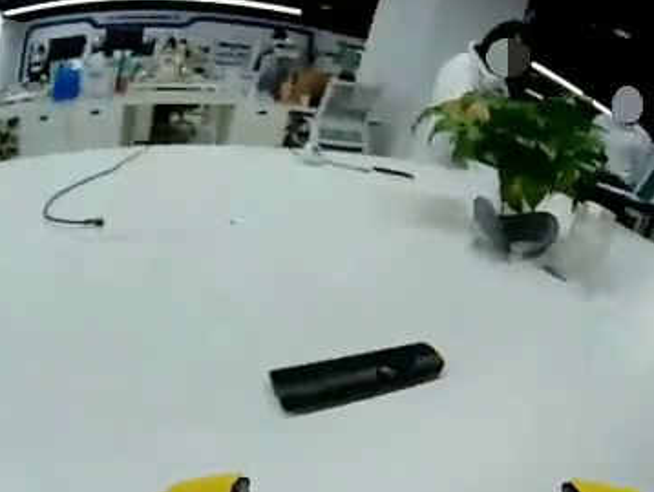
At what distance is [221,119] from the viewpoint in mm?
2706

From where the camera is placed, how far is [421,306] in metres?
0.42

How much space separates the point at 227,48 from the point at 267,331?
17.486ft

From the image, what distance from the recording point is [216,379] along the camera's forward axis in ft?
0.92

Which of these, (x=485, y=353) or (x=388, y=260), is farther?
(x=388, y=260)

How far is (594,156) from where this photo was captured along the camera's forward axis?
0.59 metres

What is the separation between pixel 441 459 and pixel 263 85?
324.6cm

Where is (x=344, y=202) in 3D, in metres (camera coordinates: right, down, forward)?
(0.031, -0.082, 0.726)

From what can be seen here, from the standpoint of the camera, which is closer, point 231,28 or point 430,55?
point 430,55

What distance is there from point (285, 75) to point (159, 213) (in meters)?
2.68

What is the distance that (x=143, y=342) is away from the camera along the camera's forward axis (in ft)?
0.99

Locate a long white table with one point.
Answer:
(81,350)

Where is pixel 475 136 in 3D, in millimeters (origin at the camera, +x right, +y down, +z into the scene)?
(268, -212, 667)

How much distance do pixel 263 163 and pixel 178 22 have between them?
4802 millimetres

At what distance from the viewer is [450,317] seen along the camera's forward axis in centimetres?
41.2

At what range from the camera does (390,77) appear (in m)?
3.06

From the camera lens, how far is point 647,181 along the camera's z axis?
127.3 cm

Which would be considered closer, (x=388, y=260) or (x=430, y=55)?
(x=388, y=260)
